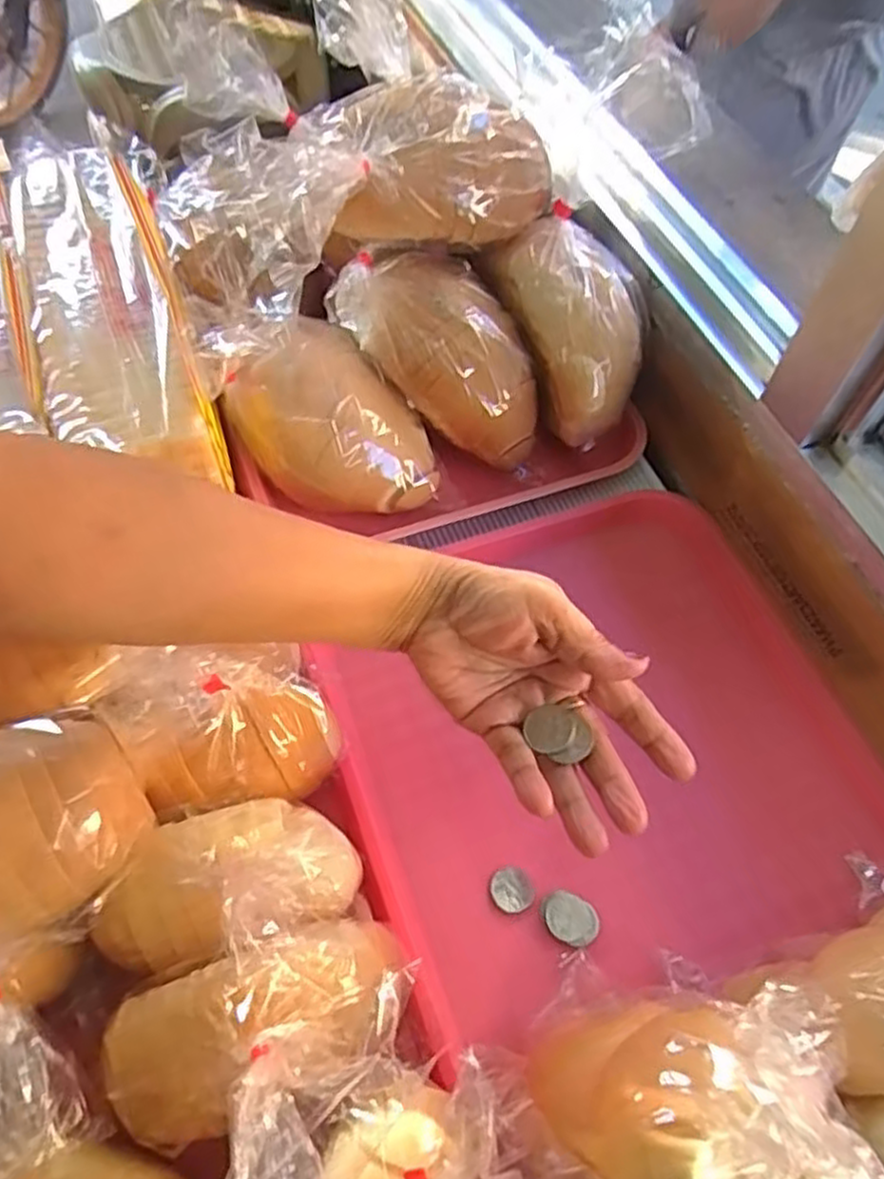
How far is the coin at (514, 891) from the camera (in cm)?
42.1
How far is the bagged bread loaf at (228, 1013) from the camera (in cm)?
31.4
